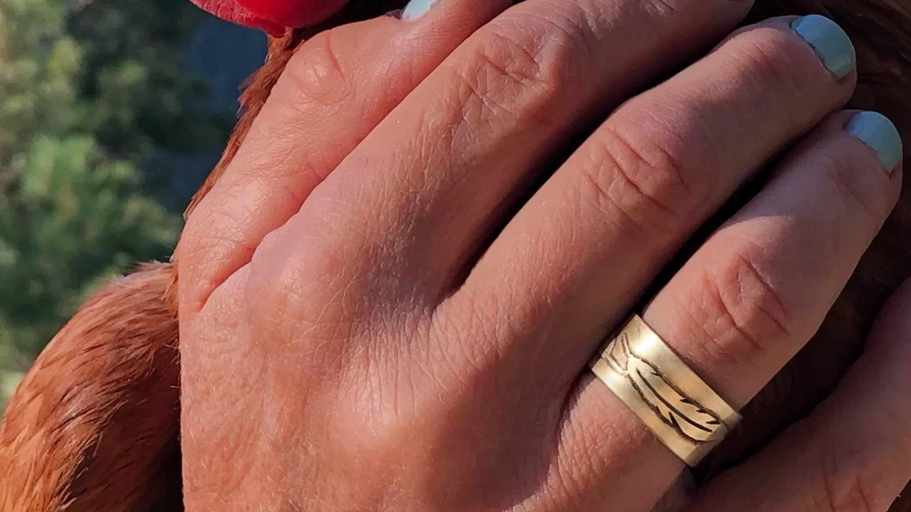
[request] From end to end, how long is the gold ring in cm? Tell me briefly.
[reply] I'd say 2.0 centimetres.
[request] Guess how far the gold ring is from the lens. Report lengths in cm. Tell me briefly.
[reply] 21.4 centimetres or so.
